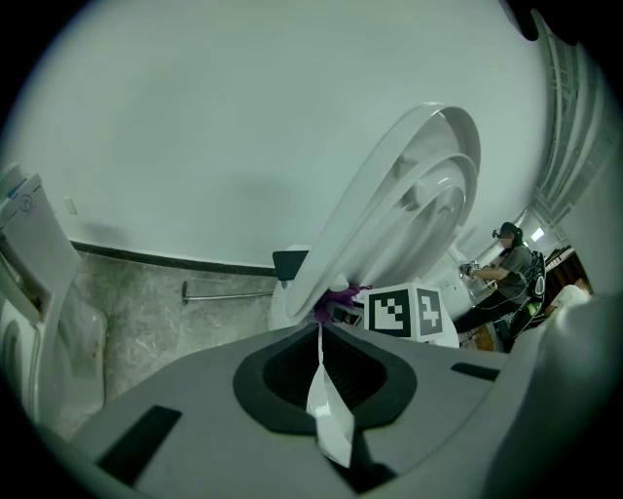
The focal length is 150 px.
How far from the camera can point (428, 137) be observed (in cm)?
17.6

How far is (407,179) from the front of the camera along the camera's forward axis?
16.3cm

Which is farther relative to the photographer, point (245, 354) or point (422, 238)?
point (422, 238)

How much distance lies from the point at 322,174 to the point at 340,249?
0.386m

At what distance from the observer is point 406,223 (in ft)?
0.673

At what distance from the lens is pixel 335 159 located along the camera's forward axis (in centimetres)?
46.5

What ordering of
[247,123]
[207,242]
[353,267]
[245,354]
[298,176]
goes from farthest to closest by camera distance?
[207,242] → [298,176] → [247,123] → [353,267] → [245,354]

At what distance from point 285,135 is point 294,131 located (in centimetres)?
3.0

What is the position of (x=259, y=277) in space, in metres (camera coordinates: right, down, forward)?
(-0.348, 0.175, 0.861)

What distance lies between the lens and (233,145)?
0.356m

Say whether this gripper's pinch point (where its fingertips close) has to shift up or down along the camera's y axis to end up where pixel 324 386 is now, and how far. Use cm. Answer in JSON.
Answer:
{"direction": "down", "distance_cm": 25.6}

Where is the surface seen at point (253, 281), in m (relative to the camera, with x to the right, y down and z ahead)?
(-0.372, 0.193, 0.827)

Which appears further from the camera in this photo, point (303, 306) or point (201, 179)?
point (201, 179)

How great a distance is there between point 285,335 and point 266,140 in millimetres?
494

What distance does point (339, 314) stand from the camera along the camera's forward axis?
0.783ft

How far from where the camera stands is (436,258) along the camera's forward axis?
0.375 m

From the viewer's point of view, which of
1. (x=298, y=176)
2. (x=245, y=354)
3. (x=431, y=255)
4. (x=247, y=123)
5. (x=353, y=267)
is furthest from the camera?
(x=298, y=176)

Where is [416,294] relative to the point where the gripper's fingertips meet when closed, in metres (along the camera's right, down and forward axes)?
(0.098, -0.004, 0.027)

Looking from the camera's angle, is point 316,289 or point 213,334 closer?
point 316,289

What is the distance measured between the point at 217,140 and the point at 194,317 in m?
0.746

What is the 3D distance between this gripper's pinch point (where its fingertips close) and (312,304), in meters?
0.182

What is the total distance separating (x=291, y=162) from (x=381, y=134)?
32.9 centimetres

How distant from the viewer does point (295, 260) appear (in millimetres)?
368

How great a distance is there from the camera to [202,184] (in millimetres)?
410

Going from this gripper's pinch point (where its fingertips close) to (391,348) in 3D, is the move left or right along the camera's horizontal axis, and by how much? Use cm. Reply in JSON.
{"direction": "right", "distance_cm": 3.2}

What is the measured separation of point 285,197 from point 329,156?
21.5cm

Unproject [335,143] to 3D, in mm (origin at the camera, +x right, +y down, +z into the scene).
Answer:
(62, -345, 424)
